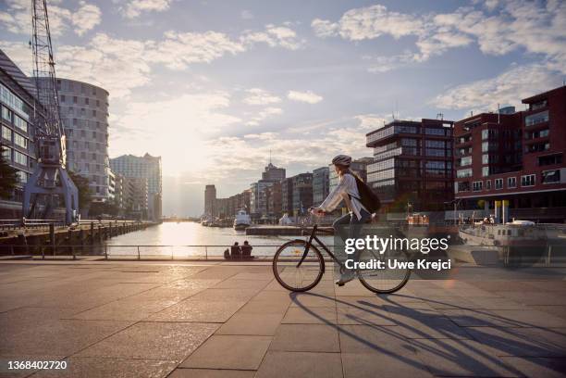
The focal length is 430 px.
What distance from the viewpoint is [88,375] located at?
13.1 feet

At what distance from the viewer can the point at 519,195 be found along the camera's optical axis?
7938cm

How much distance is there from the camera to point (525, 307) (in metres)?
6.93

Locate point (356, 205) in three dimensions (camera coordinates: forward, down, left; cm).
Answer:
(777, 29, -133)

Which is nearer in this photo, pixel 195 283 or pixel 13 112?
pixel 195 283

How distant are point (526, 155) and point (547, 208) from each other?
34.4 feet

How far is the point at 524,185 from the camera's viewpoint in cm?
7581

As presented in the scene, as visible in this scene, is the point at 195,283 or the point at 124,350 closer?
the point at 124,350

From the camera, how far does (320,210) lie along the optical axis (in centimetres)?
781

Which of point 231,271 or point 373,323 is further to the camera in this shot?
point 231,271

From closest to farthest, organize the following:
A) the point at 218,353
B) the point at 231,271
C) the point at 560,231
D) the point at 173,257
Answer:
the point at 218,353 → the point at 231,271 → the point at 173,257 → the point at 560,231

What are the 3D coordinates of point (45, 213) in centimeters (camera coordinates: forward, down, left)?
(7881, 452, 4370)

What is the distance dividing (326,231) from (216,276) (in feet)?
13.1

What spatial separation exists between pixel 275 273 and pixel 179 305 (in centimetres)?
198

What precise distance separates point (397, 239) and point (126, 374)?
5.19 metres

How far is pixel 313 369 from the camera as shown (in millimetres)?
4113

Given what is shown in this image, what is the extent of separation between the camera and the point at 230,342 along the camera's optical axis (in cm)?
503

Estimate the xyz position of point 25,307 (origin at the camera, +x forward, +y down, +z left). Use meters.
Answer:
(7.14, 1.97, 4.30)

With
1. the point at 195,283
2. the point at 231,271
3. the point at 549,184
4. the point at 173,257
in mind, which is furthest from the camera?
the point at 549,184

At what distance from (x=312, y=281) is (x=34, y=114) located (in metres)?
83.5

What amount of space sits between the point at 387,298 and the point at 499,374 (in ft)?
12.2

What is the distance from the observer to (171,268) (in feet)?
42.2

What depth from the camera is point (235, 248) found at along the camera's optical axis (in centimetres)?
1820
